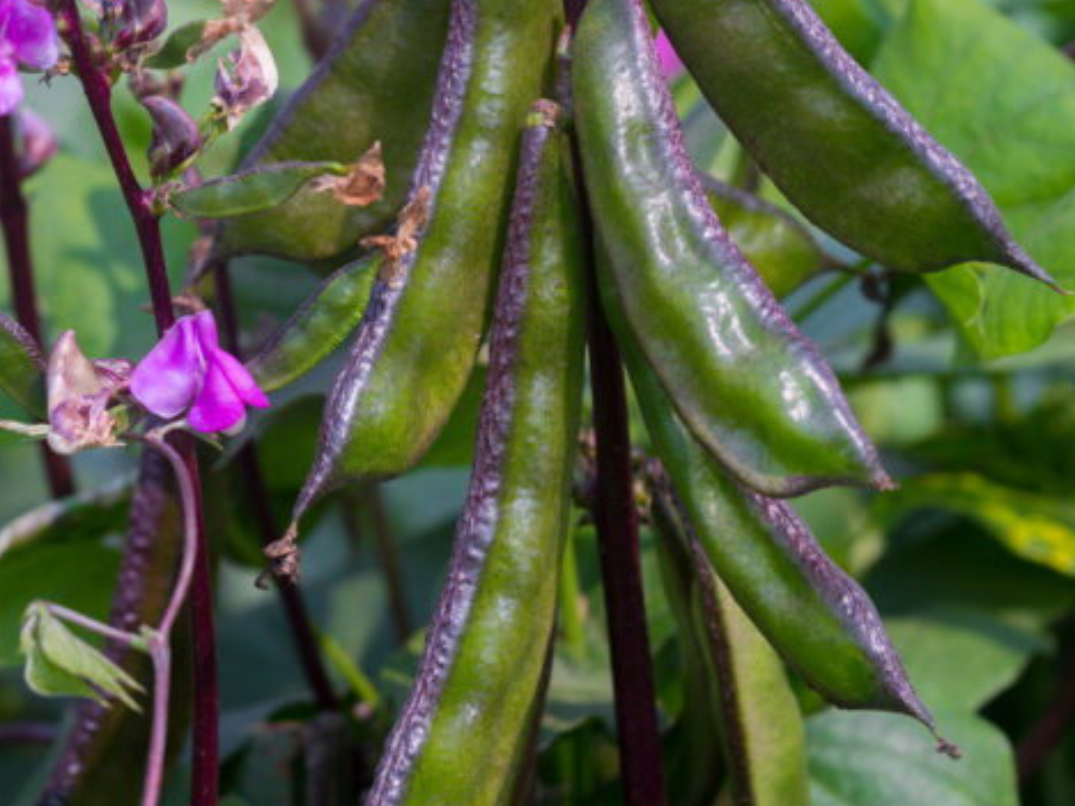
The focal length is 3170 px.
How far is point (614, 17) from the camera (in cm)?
37.6
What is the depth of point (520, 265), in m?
0.379
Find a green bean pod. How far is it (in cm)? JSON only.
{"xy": [476, 630], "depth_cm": 38.1}
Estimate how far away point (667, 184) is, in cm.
37.1
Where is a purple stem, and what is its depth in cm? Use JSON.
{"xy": [607, 384], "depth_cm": 39.6}
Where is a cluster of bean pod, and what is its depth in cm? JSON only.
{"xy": [529, 290], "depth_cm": 37.9}
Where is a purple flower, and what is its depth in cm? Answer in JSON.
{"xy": [196, 377], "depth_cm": 37.6}
